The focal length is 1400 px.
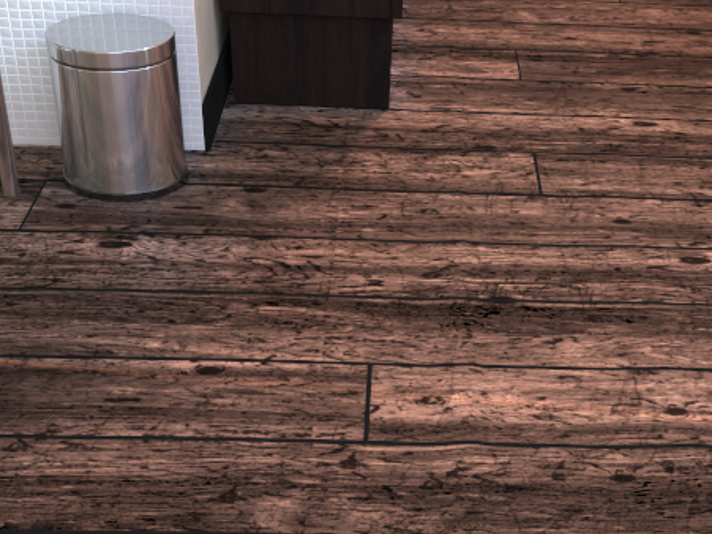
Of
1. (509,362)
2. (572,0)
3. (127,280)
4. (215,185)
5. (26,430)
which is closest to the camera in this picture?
(26,430)

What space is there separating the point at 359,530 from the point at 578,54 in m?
1.90

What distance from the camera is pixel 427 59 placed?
331cm

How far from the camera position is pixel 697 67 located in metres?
3.31

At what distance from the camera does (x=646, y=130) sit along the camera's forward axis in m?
2.94

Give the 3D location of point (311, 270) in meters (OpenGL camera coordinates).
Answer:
(-0.07, -0.01, -2.36)

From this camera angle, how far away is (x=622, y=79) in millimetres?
3219

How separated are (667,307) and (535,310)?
219mm

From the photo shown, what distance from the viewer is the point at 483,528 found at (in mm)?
1748

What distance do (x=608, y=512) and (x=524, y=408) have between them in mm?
260

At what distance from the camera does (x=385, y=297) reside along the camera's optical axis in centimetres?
228

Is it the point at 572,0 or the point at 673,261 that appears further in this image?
the point at 572,0

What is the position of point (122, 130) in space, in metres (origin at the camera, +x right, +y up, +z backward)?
(-0.40, 0.23, -2.52)

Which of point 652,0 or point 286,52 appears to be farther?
point 652,0

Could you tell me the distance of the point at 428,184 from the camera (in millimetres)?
2681

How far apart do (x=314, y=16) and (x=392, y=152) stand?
0.34 m

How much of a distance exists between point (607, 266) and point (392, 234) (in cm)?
38

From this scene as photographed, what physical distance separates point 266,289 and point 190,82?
1.97 feet

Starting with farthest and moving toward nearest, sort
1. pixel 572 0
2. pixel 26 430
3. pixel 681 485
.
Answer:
pixel 572 0 → pixel 26 430 → pixel 681 485

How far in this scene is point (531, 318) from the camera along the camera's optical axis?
2223mm

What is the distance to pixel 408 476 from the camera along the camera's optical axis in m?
1.85

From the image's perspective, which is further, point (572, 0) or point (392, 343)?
point (572, 0)

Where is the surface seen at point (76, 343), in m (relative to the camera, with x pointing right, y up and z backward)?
(-0.41, -0.12, -2.15)
